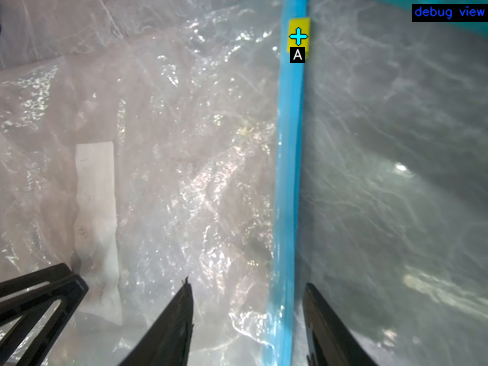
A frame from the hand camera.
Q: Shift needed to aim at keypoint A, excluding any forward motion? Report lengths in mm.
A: 22 millimetres to the right; 99 millimetres up
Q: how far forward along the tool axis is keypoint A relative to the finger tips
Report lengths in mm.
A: 50 millimetres
